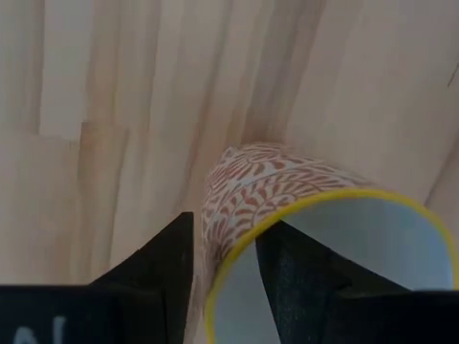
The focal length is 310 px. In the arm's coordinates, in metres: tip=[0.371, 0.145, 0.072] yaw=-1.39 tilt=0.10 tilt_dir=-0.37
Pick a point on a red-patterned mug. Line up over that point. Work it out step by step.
Red-patterned mug: pixel (295, 206)
Spot straight below the gripper: (230, 229)
Gap right in the picture ~ 0.017 m
Gap up in the picture ~ 0.014 m
Picture right, in the arm's axes = (cos(yaw), sin(yaw)) = (cos(-1.39), sin(-1.39)) = (0.180, -0.984)
Picture up, in the arm's axes = (-sin(yaw), cos(yaw)) = (0.984, 0.180)
Move = gap right * picture right + gap up * picture up = 0.017 * (0.180, -0.984) + 0.014 * (0.984, 0.180) = (0.017, -0.014) m
Goal = tip + move = (0.371, 0.145) + (0.017, -0.014) = (0.388, 0.131) m
Distance to move = sqrt(0.017**2 + (-0.014)**2) = 0.022 m
Lined up before moving (within 0.02 m)? 0.022 >= 0.02, so no
